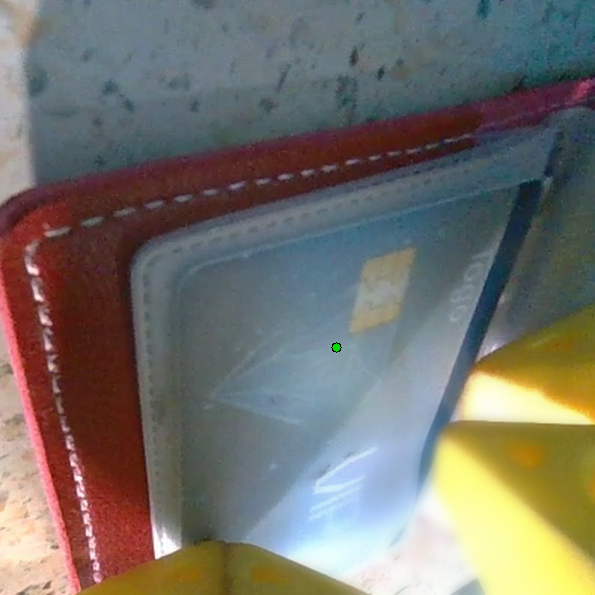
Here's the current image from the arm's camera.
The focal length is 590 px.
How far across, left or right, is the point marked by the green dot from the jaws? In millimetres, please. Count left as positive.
-14
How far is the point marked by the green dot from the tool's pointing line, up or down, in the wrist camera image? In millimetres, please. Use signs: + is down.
-40
